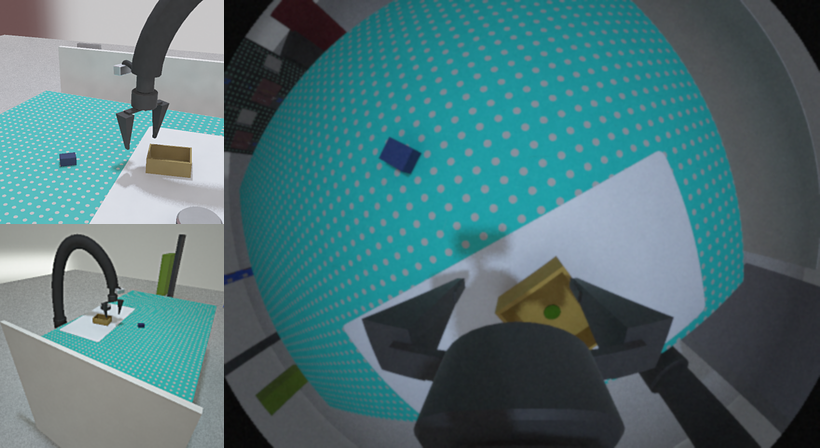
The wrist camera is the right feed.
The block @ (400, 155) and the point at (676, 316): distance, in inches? 17.4 in
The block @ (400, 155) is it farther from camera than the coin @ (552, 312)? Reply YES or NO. NO
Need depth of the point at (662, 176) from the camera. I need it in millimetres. 223 mm
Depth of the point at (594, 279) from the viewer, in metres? 0.234 m
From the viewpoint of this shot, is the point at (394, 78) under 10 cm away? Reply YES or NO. NO
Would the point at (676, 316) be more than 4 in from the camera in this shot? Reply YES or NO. YES
